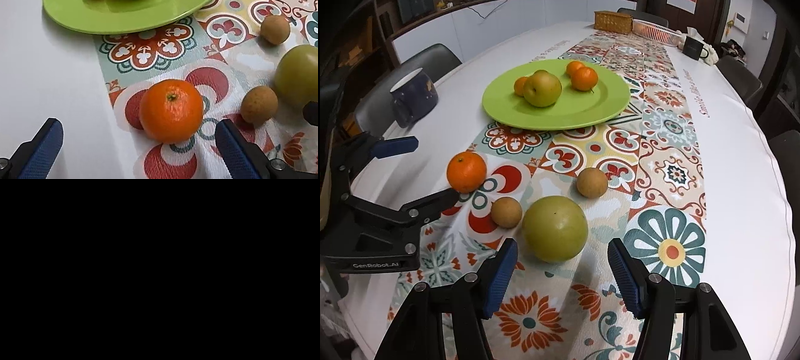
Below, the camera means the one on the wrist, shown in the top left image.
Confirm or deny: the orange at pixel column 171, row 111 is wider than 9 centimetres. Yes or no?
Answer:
No
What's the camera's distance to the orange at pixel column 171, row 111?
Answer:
11.7 centimetres
